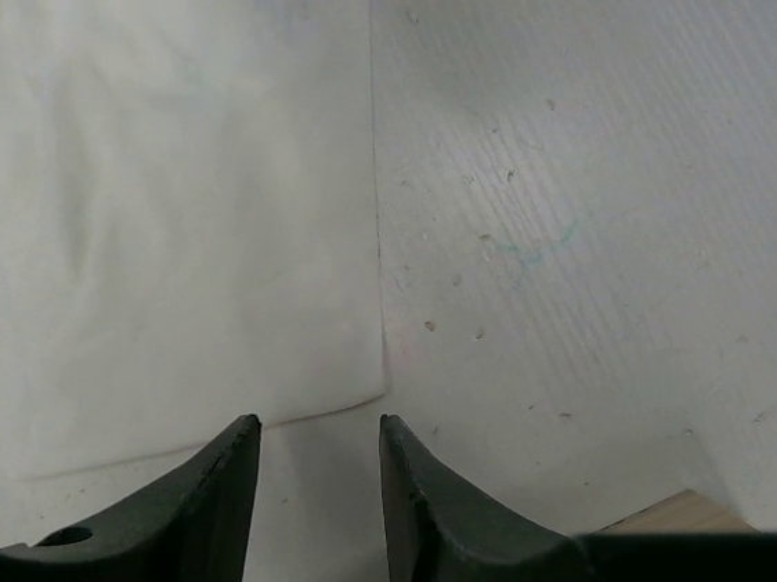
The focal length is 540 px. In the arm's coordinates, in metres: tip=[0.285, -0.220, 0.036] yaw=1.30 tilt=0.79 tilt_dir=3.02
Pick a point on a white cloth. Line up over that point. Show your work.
White cloth: pixel (138, 203)
Spot straight below the gripper: (336, 408)
Error right in the picture ≈ -0.065 m
Error up in the picture ≈ 0.066 m
Picture right, in the arm's axes = (cos(yaw), sin(yaw)) = (cos(1.30), sin(1.30)) = (0.267, 0.964)
Picture up, in the arm's axes = (-sin(yaw), cos(yaw)) = (-0.964, 0.267)
Move = error right · picture right + error up · picture up = -0.065 · (0.267, 0.964) + 0.066 · (-0.964, 0.267) = (-0.081, -0.045) m
Goal = tip + move = (0.285, -0.220) + (-0.081, -0.045) = (0.204, -0.265) m
Distance to move = √((-0.081)² + (-0.045)²) = 0.093 m
Already lined up (within 0.02 m)? 0.093 ≥ 0.02, so no
